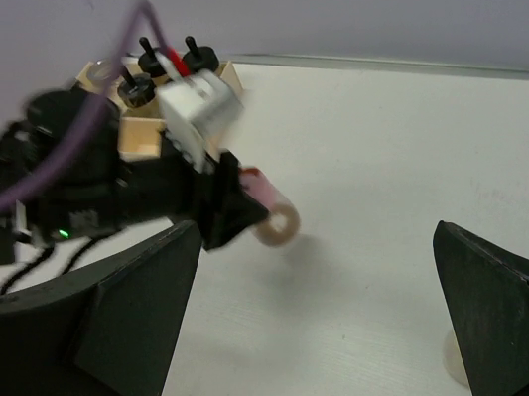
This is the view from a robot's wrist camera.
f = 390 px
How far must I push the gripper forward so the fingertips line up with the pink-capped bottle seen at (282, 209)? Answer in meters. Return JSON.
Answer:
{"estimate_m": 0.203}
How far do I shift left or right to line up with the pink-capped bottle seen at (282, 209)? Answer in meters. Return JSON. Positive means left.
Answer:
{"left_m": 0.041}
